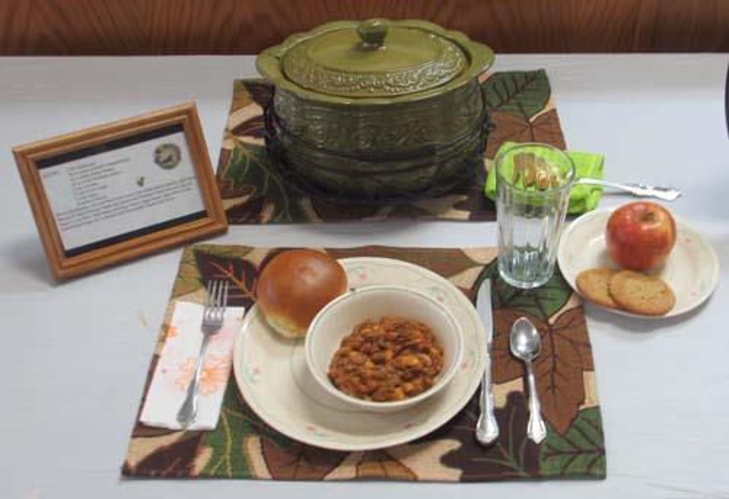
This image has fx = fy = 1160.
Guess how far the silver knife is from the lens.
[1] 6.5 feet [2] 4.0 feet
[2] 4.0 feet

Tell me the distance from the viewpoint to the recipe card in frame.
[1] 2.7 feet [2] 4.6 feet [3] 7.9 feet [4] 13.6 feet
[2] 4.6 feet

How far does the camera sit from the brown and green placemat at column 429, row 451?
[1] 14.2 feet [2] 7.4 feet [3] 3.9 feet [4] 27.0 feet
[3] 3.9 feet

Need depth of the green ceramic casserole dish from the camera.
[1] 4.5 feet [2] 6.9 feet [3] 10.6 feet [4] 16.2 feet
[1] 4.5 feet

Quick one: depth of the white plate under bowl at column 330, row 416?
[1] 5.8 feet [2] 4.0 feet
[2] 4.0 feet

Am I right that pixel column 646, row 330 is closer to the camera than pixel column 2, row 203, or not?
[1] Yes [2] No
[1] Yes

Pixel column 289, row 136 — depth?
[1] 4.8 feet [2] 3.1 feet [3] 7.5 feet [4] 2.0 feet
[1] 4.8 feet

